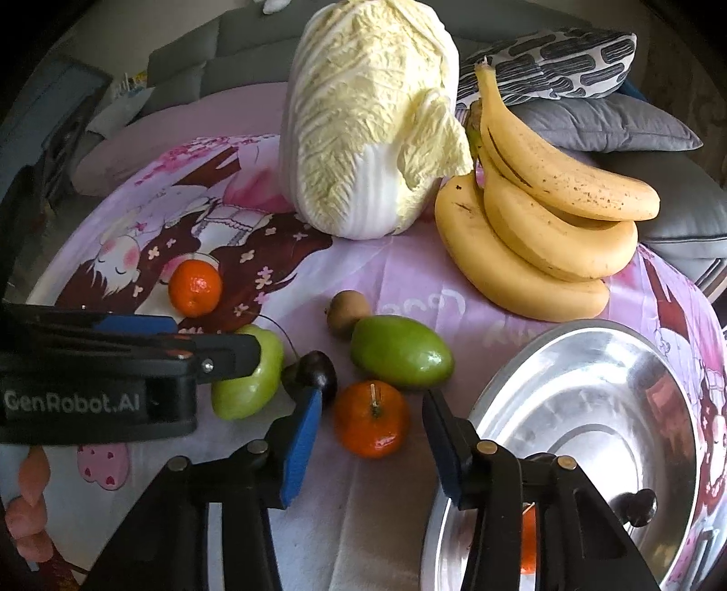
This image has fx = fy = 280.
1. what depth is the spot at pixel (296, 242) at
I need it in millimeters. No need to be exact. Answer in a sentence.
It's about 209 mm away.
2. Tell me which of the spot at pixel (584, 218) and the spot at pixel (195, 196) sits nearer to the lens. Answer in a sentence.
The spot at pixel (584, 218) is closer.
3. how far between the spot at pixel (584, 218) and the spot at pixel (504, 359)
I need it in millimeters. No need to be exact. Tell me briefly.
roughly 122 mm
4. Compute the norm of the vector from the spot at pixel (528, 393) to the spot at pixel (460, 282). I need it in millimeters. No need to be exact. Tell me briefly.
Roughly 88 mm.
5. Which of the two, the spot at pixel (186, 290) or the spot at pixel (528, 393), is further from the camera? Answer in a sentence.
The spot at pixel (186, 290) sits farther back.
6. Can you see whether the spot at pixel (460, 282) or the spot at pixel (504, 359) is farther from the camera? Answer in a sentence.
My answer is the spot at pixel (460, 282).
